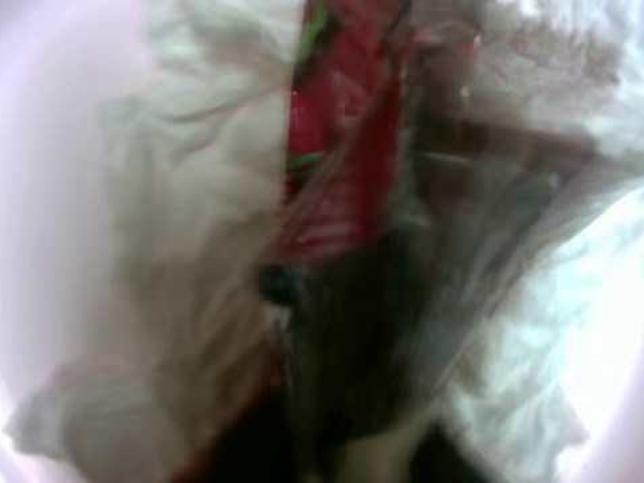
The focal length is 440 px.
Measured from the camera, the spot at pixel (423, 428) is 6.9 cm away.
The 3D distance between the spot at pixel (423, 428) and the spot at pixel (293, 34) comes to 9.1 cm.
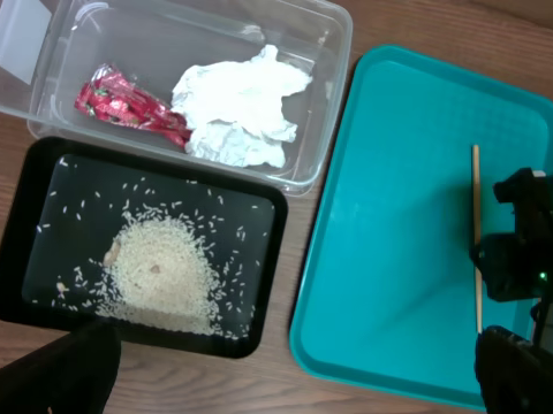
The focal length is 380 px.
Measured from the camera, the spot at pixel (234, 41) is 45.2 cm away.
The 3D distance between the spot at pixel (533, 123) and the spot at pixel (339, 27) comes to 32.1 cm.
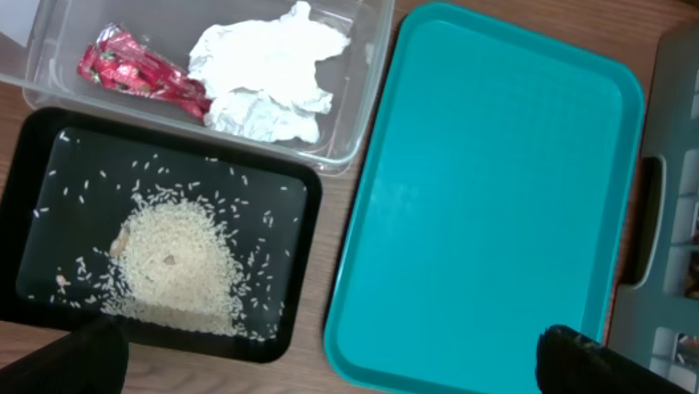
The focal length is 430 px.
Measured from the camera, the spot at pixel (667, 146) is 49.5 cm away.
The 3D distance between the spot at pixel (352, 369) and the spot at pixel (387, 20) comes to 33.4 cm.
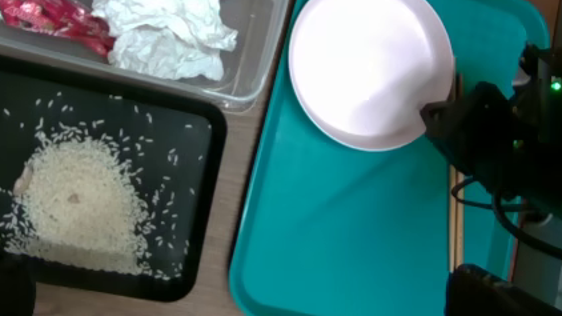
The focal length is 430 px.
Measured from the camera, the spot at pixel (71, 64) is 37.6 cm away.
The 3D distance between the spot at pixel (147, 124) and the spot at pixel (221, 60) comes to 9.9 cm.
